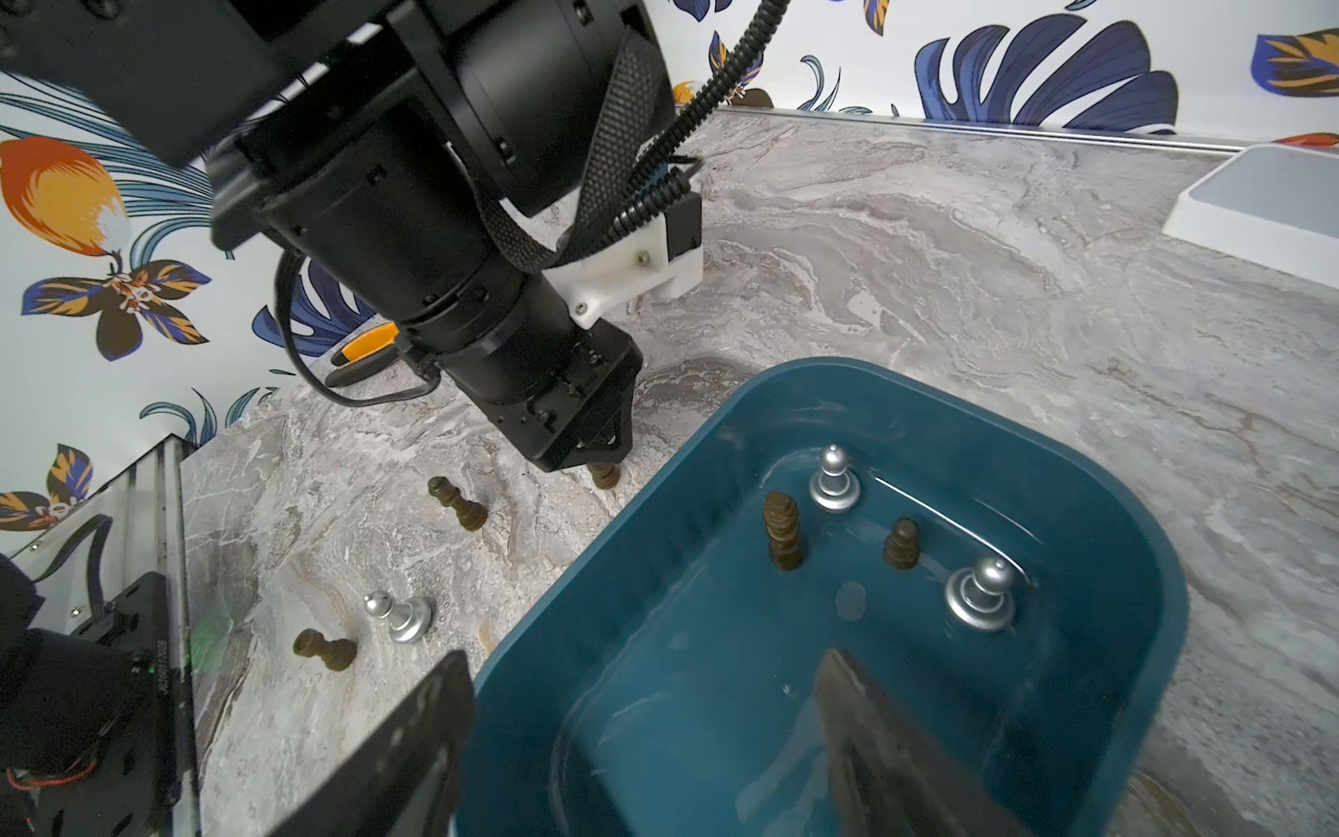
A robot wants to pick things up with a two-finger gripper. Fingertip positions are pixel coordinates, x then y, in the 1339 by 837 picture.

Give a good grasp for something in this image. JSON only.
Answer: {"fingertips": [[397, 670], [413, 576]]}

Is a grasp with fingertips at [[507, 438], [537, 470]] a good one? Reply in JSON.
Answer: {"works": false, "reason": "misses"}

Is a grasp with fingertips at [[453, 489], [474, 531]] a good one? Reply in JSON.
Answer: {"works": true}

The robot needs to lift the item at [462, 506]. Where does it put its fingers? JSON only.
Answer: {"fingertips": [[428, 540], [498, 480]]}

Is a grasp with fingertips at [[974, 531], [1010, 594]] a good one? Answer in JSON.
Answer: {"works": false, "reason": "misses"}

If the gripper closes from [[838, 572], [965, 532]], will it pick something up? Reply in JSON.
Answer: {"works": false, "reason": "blocked"}

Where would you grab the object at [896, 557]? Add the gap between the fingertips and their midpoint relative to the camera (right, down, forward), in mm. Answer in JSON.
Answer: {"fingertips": [[886, 520], [917, 588]], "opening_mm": 32, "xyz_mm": [121, 64, 223]}

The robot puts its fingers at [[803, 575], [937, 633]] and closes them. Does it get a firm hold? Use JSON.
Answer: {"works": false, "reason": "misses"}

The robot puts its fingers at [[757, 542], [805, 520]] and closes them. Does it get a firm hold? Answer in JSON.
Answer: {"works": true}

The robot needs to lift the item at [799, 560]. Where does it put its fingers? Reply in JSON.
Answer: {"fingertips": [[748, 545], [823, 537]]}

